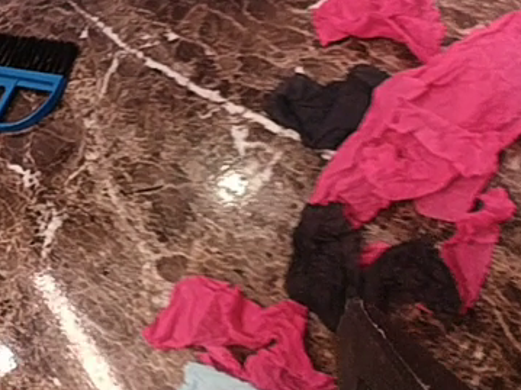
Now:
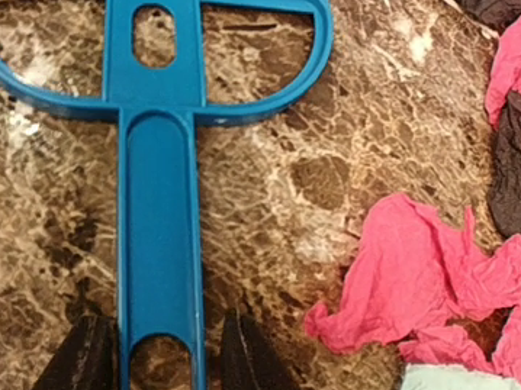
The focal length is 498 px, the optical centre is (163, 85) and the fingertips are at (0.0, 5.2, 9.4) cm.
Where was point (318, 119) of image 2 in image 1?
[175, 236]
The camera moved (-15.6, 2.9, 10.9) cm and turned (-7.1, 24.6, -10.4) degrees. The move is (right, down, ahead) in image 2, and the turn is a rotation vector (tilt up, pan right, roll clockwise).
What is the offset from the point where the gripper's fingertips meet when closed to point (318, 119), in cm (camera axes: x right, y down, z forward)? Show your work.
In image 1: (175, 236)
Lens distortion: small
Corrected for the turn = (175, 236) rotated by (7.1, -24.6, 10.4) degrees = (-72, 161)
Disparity in x = -72 - 318 = -390 px
Pixels from centre = -72 - 163 = -235 px
Depth = (focal length * move right - pixels from centre * move ahead) / disparity = (498 * (-15.6) - (-235) * 10.9) / (-390) = (-7768.8 - (-2561.5)) / (-390) = -5207.3 / (-390) = 13.4 cm
Right of the camera = (x - centre x) * depth / focal length = (318 - 163) * 13.4 / 498 = 4.2 cm
Down from the camera = (y - centre y) * depth / focal length = (119 - 85) * 13.4 / 498 = 0.9 cm
Offset = (right, down, depth) - fingertips = (4.2, 0.9, 13.4) - (0.0, 5.2, 9.4) = (4.2, -4.3, 4.0) cm
Would the fingertips close on that exact spot? no
